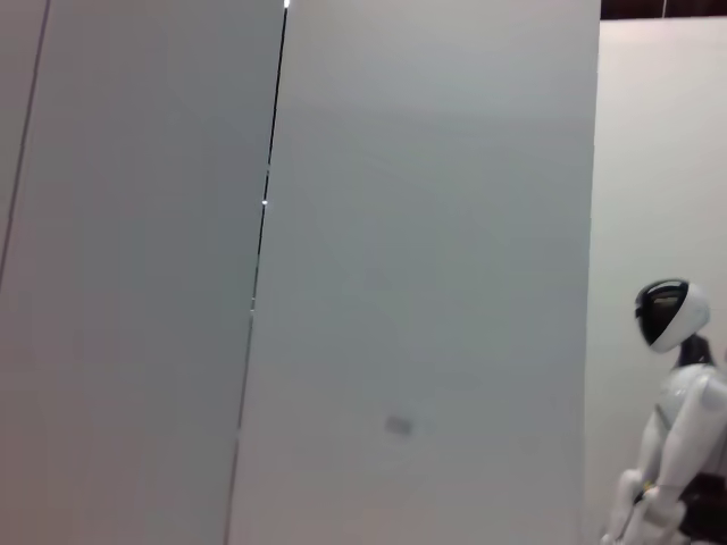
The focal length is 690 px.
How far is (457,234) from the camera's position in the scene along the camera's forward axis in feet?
2.75

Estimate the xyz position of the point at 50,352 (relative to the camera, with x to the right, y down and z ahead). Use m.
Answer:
(-0.233, 0.059, 0.532)

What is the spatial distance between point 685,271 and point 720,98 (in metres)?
0.65

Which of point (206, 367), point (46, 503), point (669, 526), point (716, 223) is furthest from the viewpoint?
point (716, 223)

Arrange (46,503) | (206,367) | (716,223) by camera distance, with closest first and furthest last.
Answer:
(46,503), (206,367), (716,223)

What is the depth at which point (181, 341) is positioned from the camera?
0.72 meters

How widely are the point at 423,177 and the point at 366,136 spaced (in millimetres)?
94

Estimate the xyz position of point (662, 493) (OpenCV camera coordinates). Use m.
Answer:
(0.765, 0.544, 1.744)

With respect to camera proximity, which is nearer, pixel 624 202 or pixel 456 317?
pixel 456 317

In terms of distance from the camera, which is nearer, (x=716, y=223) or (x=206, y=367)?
(x=206, y=367)

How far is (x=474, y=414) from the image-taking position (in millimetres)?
799

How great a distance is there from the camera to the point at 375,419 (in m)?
0.82

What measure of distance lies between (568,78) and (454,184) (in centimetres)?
18.2

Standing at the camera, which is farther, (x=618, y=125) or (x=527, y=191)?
(x=618, y=125)

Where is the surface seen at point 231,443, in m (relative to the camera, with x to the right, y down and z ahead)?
(-0.152, 0.205, 0.848)

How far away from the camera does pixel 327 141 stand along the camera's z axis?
0.90 metres

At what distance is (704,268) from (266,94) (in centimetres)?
207.7

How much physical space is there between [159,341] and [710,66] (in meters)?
2.52

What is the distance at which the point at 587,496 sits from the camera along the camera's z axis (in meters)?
2.44

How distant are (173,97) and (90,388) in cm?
29.3

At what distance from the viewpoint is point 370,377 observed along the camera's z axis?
0.83m

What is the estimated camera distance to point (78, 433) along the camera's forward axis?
0.57 metres

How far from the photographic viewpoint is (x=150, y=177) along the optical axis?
0.65 meters
